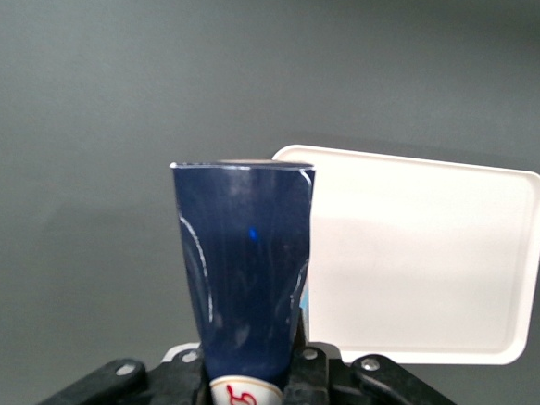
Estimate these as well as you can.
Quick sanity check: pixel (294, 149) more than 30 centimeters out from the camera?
Yes

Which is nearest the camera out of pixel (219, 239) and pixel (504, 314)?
Pixel (219, 239)

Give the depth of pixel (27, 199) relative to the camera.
40.0 centimeters

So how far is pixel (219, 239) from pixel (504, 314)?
52.7 centimeters

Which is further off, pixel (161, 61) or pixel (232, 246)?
Pixel (161, 61)

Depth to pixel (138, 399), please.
10.5 centimeters

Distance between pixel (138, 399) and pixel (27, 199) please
37.7 centimeters

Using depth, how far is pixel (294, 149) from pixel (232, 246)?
32.8 centimeters

